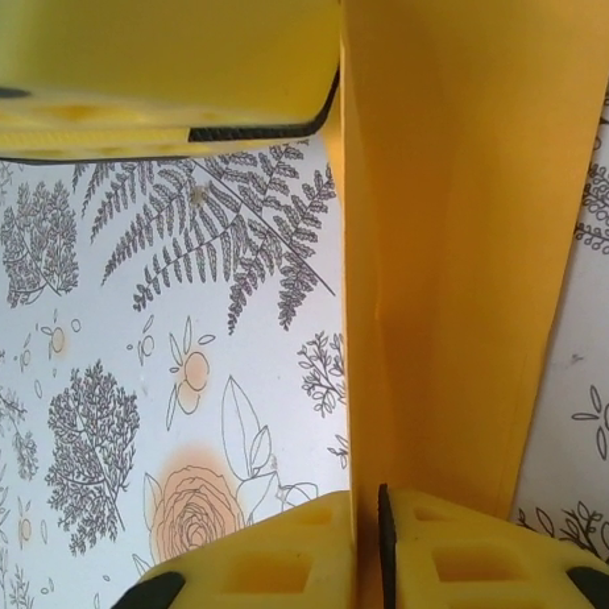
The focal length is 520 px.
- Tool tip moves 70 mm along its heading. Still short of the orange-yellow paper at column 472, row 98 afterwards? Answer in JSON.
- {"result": false}
